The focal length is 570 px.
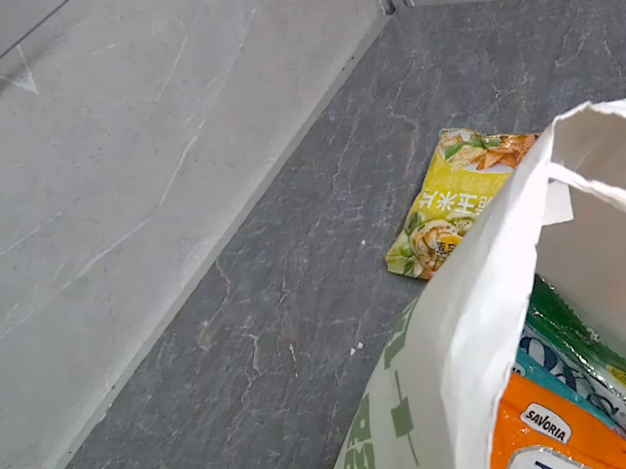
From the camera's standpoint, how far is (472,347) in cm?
9.5

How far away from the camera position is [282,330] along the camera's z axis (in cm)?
51.9

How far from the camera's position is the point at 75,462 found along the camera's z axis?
0.538 meters

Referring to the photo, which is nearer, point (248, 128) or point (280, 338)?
point (280, 338)

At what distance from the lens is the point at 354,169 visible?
2.013ft

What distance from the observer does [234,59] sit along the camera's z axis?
670 millimetres

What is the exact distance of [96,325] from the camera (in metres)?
0.587

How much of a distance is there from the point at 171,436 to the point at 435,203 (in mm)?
277

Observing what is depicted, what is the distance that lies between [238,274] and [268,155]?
0.521 ft

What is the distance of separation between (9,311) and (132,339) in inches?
3.87

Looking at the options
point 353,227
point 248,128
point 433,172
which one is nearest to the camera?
point 433,172

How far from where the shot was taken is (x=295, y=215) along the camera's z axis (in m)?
0.612

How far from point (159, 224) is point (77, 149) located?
9.5 centimetres

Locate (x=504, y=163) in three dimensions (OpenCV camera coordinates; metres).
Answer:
(0.156, -0.056, 0.448)

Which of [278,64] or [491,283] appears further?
[278,64]

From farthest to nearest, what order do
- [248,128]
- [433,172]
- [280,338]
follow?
[248,128], [280,338], [433,172]

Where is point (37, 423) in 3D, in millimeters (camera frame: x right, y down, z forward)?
(-220, 152, 558)

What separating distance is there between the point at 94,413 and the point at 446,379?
1.730ft

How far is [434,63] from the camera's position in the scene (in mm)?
672

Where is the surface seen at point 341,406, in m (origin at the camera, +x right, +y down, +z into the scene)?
(0.024, 0.121, 0.438)

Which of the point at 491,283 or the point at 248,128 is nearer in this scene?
the point at 491,283

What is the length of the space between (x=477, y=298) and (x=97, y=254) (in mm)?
528

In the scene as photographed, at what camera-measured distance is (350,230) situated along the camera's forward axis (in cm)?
55.8
